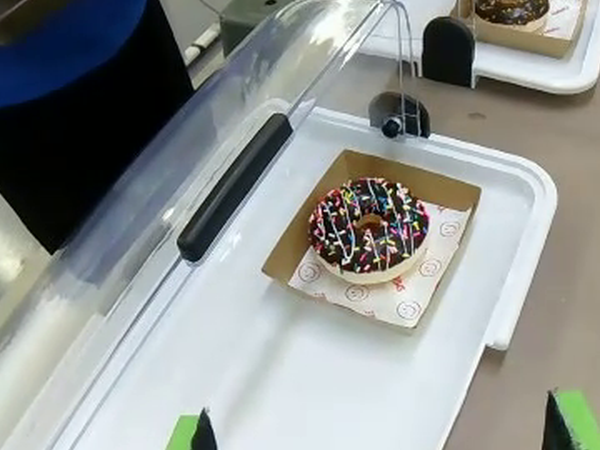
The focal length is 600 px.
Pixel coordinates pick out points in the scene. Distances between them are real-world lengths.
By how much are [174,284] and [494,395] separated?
25.1cm

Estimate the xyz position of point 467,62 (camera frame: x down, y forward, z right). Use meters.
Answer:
(-0.165, 0.580, 0.167)

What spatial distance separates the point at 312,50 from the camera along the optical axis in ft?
1.23

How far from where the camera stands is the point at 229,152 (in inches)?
12.59

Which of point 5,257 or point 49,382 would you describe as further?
point 5,257

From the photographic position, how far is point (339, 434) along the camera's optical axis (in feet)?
1.32

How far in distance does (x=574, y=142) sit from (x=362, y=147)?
0.674ft

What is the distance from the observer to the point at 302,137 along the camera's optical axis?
0.58 m

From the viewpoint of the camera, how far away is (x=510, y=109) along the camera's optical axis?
57.4 cm

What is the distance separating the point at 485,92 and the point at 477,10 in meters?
0.12

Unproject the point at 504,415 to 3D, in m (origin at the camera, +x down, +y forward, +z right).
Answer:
(0.135, 0.393, 0.142)

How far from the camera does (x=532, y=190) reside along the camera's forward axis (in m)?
0.48

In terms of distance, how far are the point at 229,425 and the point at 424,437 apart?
0.14m

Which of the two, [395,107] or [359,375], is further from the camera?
[395,107]

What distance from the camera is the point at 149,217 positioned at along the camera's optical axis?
0.31 meters

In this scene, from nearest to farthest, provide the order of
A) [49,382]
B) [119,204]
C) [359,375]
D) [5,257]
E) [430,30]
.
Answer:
[49,382] < [119,204] < [359,375] < [430,30] < [5,257]

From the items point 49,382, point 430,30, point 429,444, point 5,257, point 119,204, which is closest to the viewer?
point 49,382

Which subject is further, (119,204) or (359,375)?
(359,375)

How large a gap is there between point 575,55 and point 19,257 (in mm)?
1741

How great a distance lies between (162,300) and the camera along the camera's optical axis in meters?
0.28

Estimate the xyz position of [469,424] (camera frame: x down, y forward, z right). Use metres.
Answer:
(0.140, 0.395, 0.116)

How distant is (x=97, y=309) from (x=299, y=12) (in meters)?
0.26

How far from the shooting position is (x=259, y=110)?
343mm
